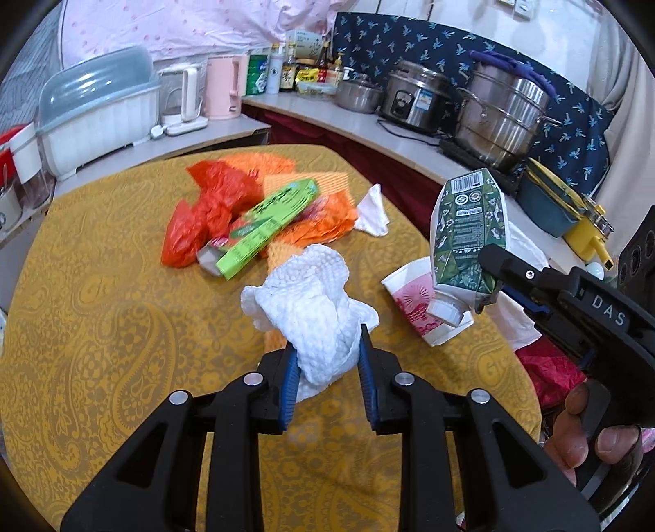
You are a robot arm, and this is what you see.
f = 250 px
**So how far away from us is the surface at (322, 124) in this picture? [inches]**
I'd estimate 25.0 in.

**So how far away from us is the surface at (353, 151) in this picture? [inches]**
I'd estimate 27.7 in.

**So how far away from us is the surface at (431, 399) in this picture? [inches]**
I'd estimate 2.6 in.

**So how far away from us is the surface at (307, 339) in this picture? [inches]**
I'd estimate 4.0 in.

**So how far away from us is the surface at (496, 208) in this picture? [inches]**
I'd estimate 6.2 in.

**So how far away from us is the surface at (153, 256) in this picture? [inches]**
I'd estimate 9.9 in.

